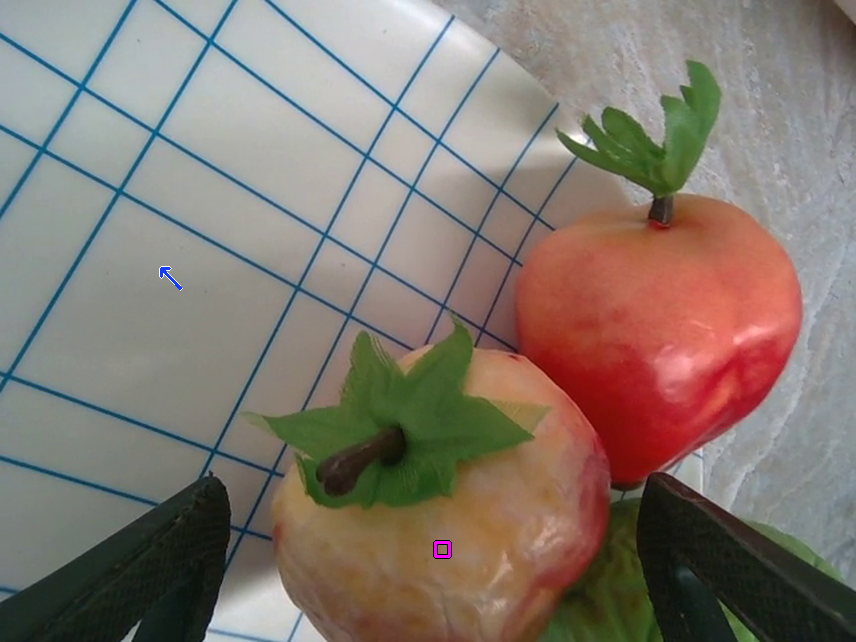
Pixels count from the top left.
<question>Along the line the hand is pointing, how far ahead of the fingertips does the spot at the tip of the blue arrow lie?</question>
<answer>approximately 1.9 cm</answer>
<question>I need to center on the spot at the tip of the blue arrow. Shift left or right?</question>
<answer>left</answer>
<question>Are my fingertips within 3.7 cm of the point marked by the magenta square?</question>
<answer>yes</answer>
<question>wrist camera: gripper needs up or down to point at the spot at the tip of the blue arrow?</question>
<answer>up</answer>
